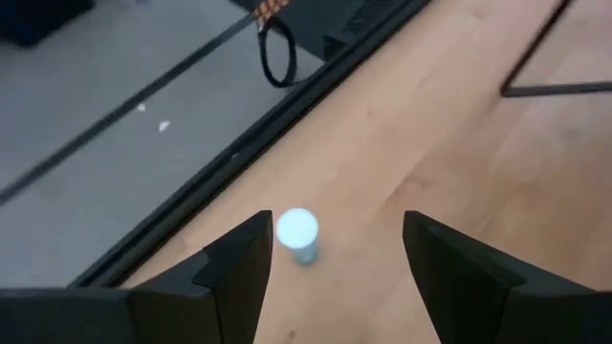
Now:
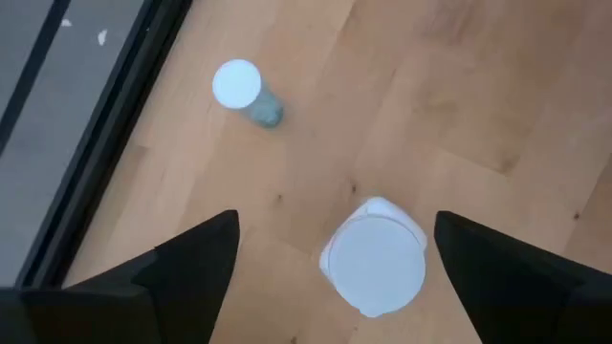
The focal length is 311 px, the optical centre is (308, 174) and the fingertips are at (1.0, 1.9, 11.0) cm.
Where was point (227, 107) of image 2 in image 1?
[281, 244]
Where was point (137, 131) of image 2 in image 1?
[185, 231]
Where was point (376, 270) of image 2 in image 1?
out of view
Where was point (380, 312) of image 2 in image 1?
out of view
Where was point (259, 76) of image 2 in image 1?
[316, 230]
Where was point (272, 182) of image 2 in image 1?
[290, 314]
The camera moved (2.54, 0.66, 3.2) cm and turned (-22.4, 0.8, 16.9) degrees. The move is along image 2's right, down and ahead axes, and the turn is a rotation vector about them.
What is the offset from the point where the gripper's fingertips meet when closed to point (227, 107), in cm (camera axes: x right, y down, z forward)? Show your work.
Match in image 1: (281, 244)
Lens distortion: small
With the camera's turn undone = (281, 244) rotated by (22.4, -0.8, -16.9) degrees = (280, 128)
Shift in x = 280 − 227 = 53 px
Pixels from centre = 280 − 308 = -28 px
Depth = (focal length × move right − pixels from centre × move ahead) / shift = (311 × 2.54 − (-28) × 3.2) / 53 = (789.94 − (-89.6)) / 53 = 879.54 / 53 = 16.6 cm
Right of the camera = (x − centre x) × depth / focal length = (227 − 308) × 16.6 / 311 = -4.3 cm
Down from the camera = (y − centre y) × depth / focal length = (107 − 174) × 16.6 / 311 = -3.6 cm
From the fingertips = (right, down, depth) − fingertips = (-4.3, -3.6, 16.6) − (1.0, 1.9, 11.0) = (-5.3, -5.5, 5.6) cm
If I closed now, would that point be between the fingertips? no
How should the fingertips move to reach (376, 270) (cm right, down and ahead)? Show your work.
Match in image 1: out of view, so can't triangulate
Depth by eye ≈ 12.5 cm
Right of the camera = (x − centre x) × depth / focal length = (376 − 308) × 12.5 / 311 = 2.7 cm
Down from the camera = (y − centre y) × depth / focal length = (270 − 174) × 12.5 / 311 = 3.9 cm
From the fingertips = (right, down, depth) − fingertips = (2.7, 3.9, 12.5) − (1.0, 1.9, 11.0) = (1.7, 2.0, 1.5) cm
If I closed now, would that point be between the fingertips? no
